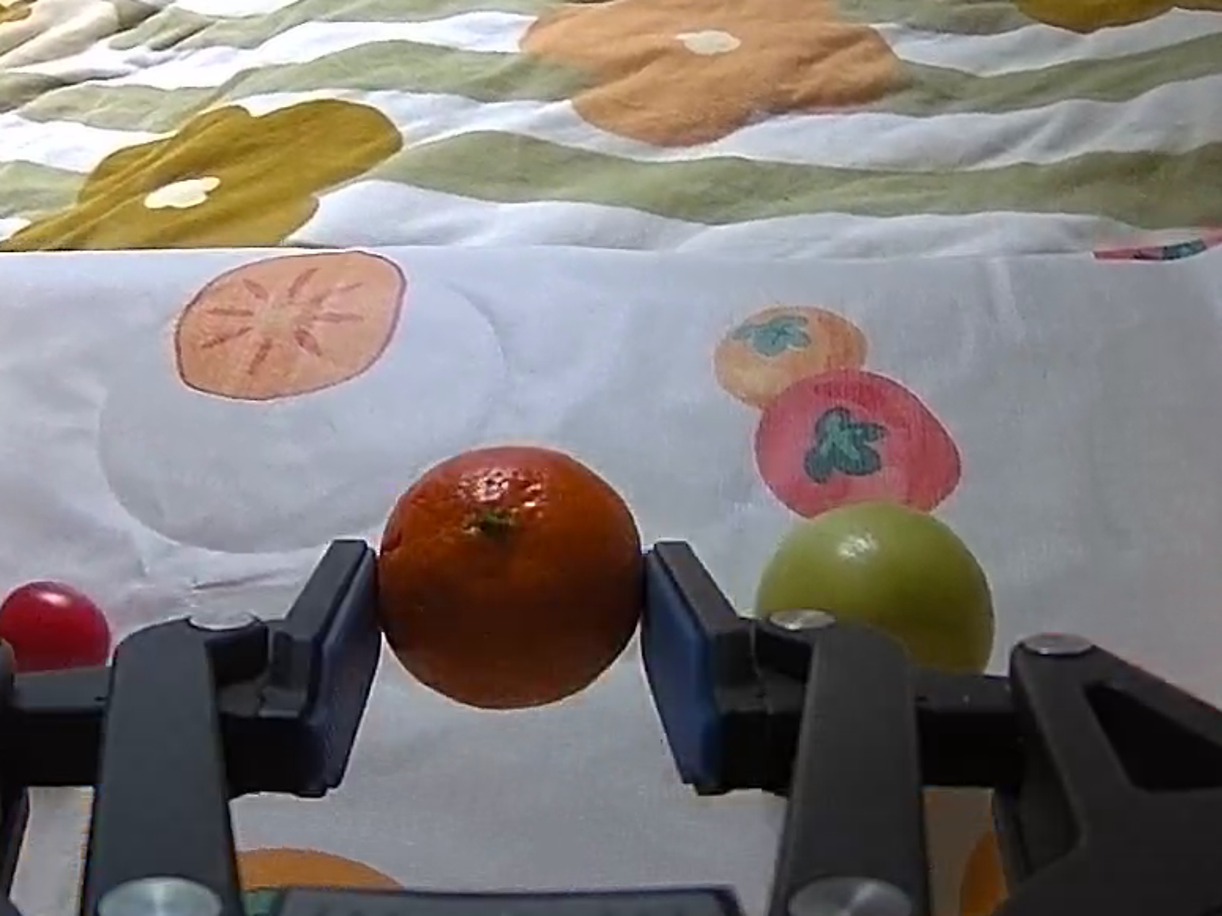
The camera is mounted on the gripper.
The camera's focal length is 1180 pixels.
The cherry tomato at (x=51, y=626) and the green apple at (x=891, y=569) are 20.5 centimetres apart.
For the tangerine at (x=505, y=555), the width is 3.1 centimetres.
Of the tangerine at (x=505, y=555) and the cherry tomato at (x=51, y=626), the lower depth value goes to the tangerine.
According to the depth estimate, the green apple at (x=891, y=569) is 23.5 centimetres from the camera.
